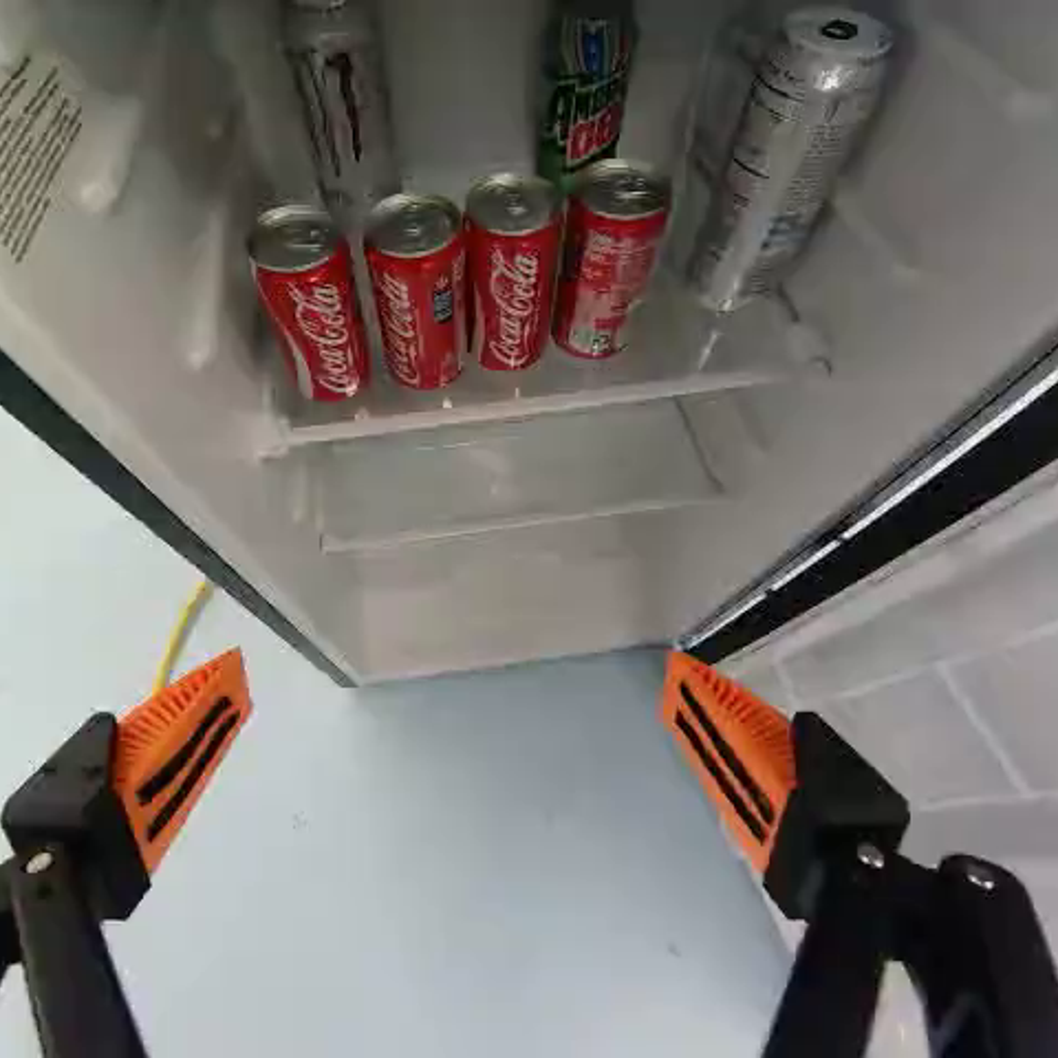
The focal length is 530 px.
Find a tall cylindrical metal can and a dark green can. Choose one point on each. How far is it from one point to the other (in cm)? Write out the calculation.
Tall cylindrical metal can: at (814, 98), depth ≈ 26.4 cm
Dark green can: at (589, 42), depth ≈ 35.2 cm
Offset across the image ≈ 14.7 cm
Depth offset = 35.2 − 26.4 = 8.8 cm
Distance = √(offset across the image² + depth offset²) = √(14.7² + 8.8²) = 17.1 cm
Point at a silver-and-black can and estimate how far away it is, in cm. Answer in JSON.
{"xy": [329, 34], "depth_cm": 31.1}
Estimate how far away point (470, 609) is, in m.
0.70
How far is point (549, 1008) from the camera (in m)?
0.51
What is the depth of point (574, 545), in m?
0.73
